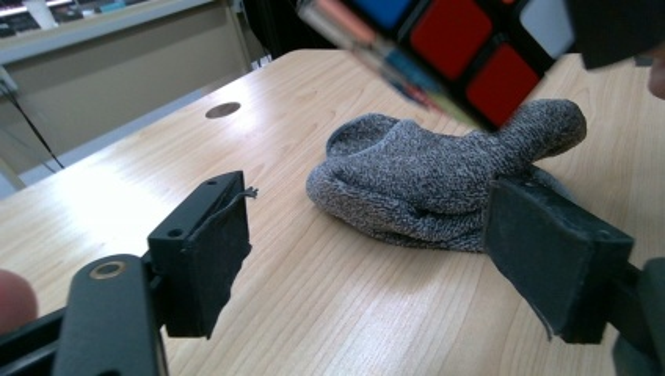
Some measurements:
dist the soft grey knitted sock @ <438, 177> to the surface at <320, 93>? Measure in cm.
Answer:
Around 29.5 centimeters
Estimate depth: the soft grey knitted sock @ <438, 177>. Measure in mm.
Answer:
Around 185 millimeters
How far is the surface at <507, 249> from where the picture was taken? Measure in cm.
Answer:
Around 9.0 centimeters
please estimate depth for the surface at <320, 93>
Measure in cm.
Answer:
Around 44.5 centimeters
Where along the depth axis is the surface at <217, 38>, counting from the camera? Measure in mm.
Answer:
Around 1677 millimeters
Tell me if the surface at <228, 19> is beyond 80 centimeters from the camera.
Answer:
Yes
